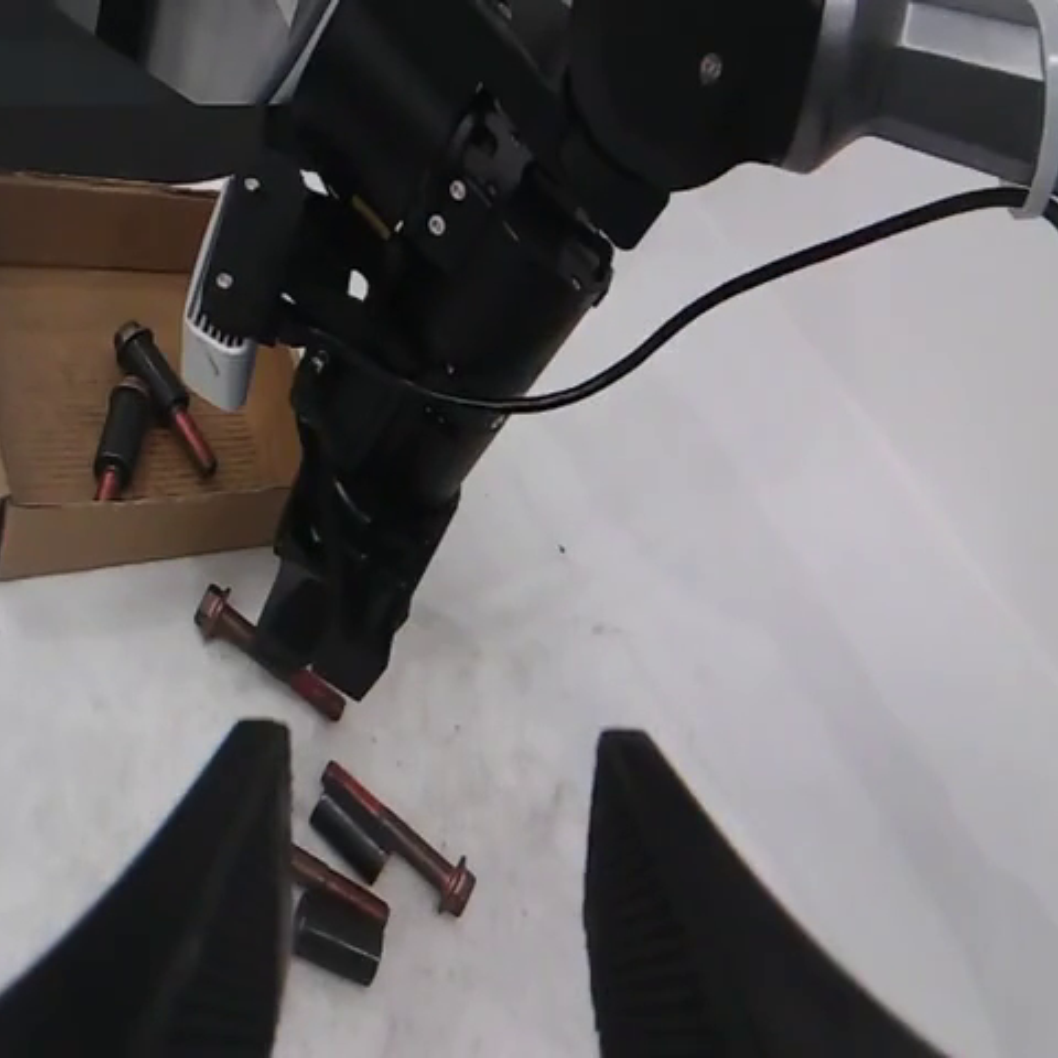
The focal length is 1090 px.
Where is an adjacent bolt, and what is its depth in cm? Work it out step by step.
Position in the image: (448, 876)
Edges: (340, 765), (467, 900)
Size in pixels = √((467 - 340)² + (900 - 765)²) = 185 px
Real size ≈ 6.2 cm
Distance = focal length × real size / size in pixels = 1090 × 6.2 / 185 = 36.5 cm
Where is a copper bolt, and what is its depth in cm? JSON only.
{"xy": [311, 871], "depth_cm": 34.7}
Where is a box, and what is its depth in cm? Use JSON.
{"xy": [42, 258], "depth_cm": 48.8}
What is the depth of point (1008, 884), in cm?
48.3
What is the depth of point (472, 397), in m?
0.312
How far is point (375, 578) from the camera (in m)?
0.341
